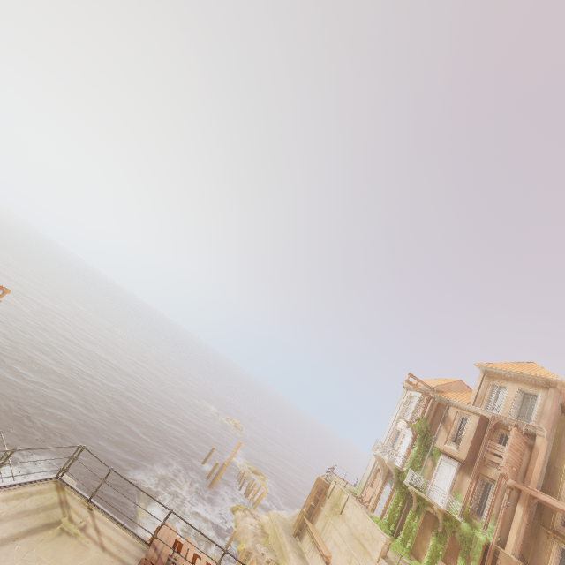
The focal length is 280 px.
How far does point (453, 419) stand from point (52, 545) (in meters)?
28.3

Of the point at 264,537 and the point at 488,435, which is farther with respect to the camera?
the point at 264,537

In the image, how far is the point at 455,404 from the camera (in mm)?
26219

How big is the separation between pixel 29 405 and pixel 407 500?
34588 millimetres

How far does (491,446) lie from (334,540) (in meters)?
14.3

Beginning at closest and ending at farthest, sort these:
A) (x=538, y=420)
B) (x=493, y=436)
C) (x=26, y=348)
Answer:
(x=538, y=420) → (x=493, y=436) → (x=26, y=348)

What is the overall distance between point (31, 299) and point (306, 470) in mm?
78287

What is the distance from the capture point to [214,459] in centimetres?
4212

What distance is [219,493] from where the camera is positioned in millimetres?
33000

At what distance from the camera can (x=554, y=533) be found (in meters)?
17.9

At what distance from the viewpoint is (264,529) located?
2639cm

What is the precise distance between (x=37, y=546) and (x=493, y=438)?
93.1 ft

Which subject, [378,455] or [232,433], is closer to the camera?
[378,455]

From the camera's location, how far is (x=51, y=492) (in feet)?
25.8

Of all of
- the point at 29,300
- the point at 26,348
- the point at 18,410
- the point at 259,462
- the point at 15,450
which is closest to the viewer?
the point at 15,450

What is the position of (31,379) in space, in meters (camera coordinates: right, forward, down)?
(-26.89, 30.25, 10.35)

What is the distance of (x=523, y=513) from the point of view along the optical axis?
18.4 m

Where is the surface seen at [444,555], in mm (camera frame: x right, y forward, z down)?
(11594, 20219, 19555)

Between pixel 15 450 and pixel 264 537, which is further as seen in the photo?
pixel 264 537

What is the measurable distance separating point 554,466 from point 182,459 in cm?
3641

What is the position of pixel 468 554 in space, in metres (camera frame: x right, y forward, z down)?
(12.54, 19.06, 18.38)

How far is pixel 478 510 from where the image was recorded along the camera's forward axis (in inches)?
817

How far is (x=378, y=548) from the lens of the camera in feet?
60.9
